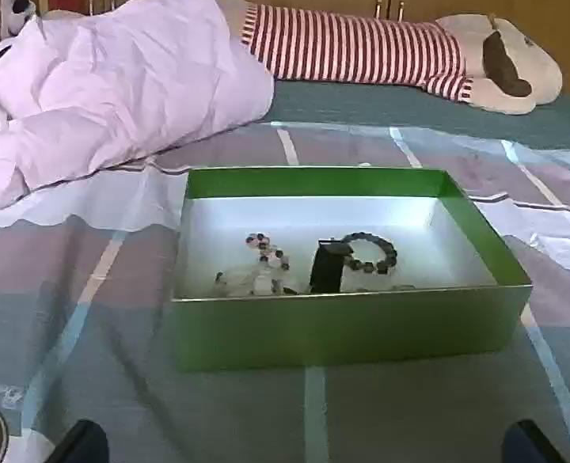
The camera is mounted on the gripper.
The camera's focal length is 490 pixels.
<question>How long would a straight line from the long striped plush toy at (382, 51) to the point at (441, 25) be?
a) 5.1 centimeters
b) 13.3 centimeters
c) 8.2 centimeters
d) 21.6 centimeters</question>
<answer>d)</answer>
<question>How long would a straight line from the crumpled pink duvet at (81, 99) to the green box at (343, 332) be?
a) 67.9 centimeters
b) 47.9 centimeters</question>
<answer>b)</answer>
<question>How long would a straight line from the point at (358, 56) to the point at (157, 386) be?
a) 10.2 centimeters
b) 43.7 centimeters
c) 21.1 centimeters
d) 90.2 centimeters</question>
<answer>d)</answer>
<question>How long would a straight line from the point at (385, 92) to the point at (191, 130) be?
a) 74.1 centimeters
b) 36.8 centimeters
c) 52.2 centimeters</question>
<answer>c)</answer>
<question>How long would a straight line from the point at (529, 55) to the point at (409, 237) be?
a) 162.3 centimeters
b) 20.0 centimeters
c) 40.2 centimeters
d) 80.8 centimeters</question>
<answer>d)</answer>
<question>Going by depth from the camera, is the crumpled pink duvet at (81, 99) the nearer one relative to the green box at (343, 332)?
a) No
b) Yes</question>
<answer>a)</answer>
